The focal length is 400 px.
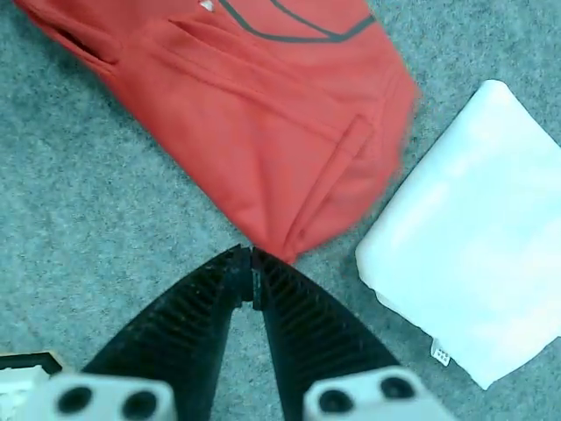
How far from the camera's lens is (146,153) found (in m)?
0.21

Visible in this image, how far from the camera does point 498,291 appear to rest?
24.8cm

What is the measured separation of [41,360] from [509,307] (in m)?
0.28

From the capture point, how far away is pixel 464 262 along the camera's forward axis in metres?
0.24

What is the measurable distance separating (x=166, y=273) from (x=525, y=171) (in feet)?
0.72

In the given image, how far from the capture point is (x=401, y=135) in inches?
9.36

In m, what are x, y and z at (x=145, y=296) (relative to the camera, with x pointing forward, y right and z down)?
(0.232, -0.075, 0.053)

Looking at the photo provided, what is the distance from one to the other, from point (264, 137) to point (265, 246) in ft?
0.20

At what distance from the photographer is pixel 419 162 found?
24.6cm

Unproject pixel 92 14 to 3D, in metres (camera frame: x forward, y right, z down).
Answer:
(0.190, -0.087, -0.091)

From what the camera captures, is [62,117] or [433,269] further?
[433,269]

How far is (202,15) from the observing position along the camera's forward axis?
202 millimetres

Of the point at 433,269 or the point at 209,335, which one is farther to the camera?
the point at 433,269

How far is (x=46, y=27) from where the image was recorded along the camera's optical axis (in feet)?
0.62

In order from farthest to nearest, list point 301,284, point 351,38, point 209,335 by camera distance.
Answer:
point 351,38 > point 301,284 > point 209,335

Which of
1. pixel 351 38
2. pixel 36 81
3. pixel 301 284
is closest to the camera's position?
pixel 301 284

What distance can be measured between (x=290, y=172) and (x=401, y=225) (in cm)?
6.9

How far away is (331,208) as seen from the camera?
0.23 m

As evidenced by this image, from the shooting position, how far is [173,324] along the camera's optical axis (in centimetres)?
9.5

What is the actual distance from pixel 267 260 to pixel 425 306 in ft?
0.48

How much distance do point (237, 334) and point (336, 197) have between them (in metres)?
0.10

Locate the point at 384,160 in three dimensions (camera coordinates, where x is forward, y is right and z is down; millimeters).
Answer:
(234, 64, -26)

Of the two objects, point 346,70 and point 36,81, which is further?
point 346,70
